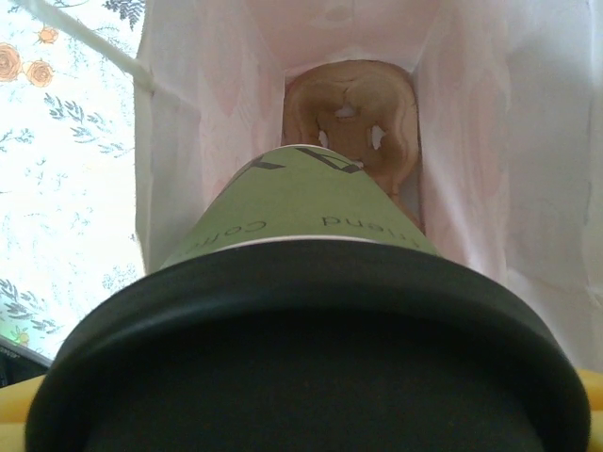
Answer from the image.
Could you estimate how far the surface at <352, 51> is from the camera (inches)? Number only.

10.9

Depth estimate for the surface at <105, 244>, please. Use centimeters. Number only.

37.7

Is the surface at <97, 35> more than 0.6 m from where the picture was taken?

nope

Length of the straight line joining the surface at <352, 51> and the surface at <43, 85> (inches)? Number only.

12.5

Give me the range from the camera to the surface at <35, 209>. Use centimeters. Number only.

38.1

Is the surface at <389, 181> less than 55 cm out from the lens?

yep

